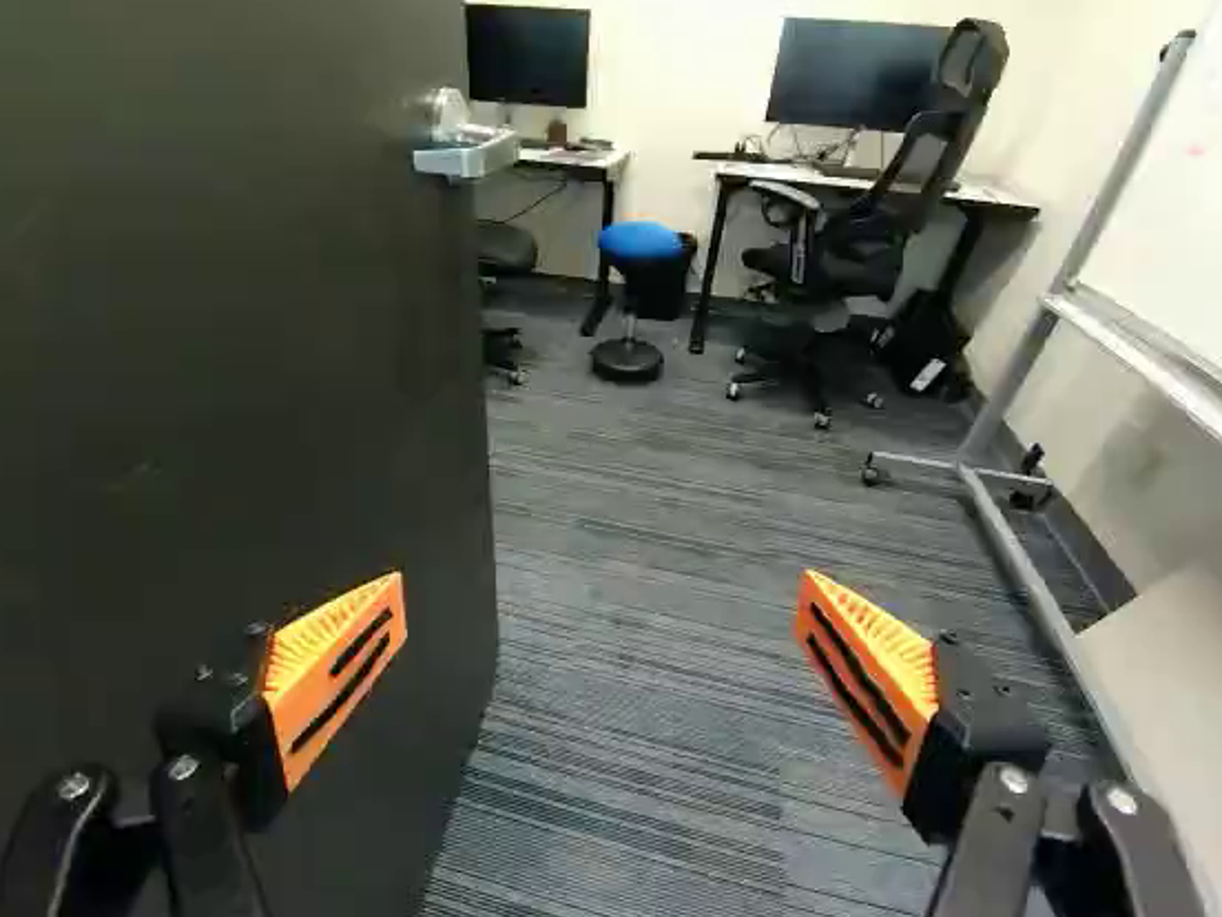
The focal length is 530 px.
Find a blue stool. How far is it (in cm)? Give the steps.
Position in the image: (647, 253)
Endpoints: (639, 379), (648, 222)
Size in the image = √((648 − 639)² + (379 − 222)²) = 157 px
True size ≈ 59.7 cm
Distance from the camera = focal length × true size ÷ size in the image = 530 × 59.7 ÷ 157 = 201.5 cm
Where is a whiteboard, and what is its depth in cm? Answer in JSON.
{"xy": [1183, 253], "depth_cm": 100.8}
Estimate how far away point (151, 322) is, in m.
0.232
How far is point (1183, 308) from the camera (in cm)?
99.1
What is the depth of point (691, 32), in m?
2.344
